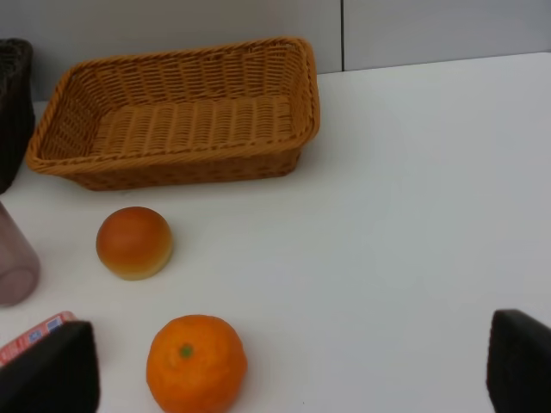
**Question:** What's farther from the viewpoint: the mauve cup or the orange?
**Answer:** The mauve cup

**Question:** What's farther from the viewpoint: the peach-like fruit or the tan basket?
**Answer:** The tan basket

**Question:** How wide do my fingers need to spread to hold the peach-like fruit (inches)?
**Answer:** About 2.6 inches

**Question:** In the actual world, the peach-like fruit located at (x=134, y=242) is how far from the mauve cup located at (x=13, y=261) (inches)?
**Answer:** About 4.2 inches

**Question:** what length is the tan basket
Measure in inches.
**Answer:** About 11.5 inches

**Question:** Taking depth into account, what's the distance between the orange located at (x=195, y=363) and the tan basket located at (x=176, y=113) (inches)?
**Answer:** About 14.4 inches

